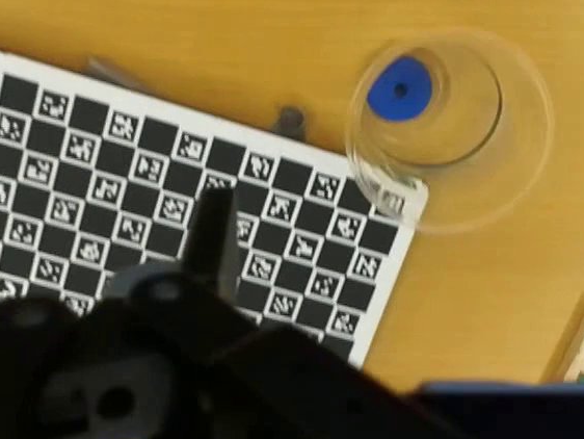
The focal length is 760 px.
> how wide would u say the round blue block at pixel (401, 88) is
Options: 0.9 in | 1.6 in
1.6 in
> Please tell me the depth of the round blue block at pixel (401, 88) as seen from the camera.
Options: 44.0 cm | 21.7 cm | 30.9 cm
44.0 cm
